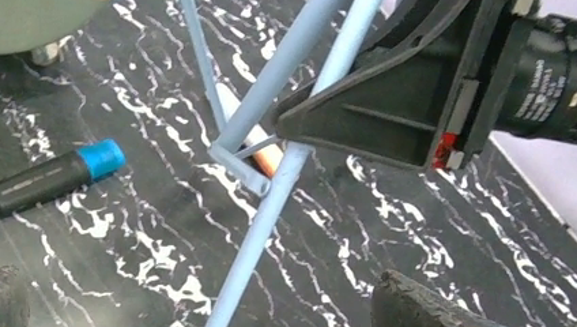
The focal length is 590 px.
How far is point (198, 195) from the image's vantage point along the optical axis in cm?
48.8

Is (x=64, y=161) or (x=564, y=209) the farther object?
(x=564, y=209)

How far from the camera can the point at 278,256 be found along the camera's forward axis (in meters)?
0.497

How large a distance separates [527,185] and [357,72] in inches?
21.14

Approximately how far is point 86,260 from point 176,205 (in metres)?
0.093

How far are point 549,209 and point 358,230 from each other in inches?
12.59

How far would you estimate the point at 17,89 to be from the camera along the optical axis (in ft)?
1.479

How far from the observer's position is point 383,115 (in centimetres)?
30.4

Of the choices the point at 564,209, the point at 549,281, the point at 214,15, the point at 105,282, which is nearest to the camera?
the point at 105,282

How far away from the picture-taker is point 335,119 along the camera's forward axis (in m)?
0.307

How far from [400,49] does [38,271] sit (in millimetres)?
269

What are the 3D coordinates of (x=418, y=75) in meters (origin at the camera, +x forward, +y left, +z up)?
(0.298, -0.061, 0.042)

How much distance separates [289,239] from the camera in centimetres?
51.4

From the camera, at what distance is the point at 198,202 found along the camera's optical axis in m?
0.484

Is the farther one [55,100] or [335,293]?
[335,293]

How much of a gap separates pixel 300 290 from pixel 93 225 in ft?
0.585

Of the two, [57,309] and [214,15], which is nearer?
[57,309]

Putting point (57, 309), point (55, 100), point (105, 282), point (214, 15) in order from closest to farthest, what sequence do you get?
point (57, 309)
point (105, 282)
point (55, 100)
point (214, 15)

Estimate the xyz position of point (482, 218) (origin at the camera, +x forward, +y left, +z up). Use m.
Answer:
(0.679, -0.210, -0.062)

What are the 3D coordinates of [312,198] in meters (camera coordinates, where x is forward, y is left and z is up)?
(0.556, -0.020, -0.033)

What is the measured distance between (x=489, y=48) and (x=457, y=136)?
4.5 centimetres

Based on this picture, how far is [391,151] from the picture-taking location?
315 mm

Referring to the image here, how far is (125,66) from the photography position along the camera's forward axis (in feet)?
1.727
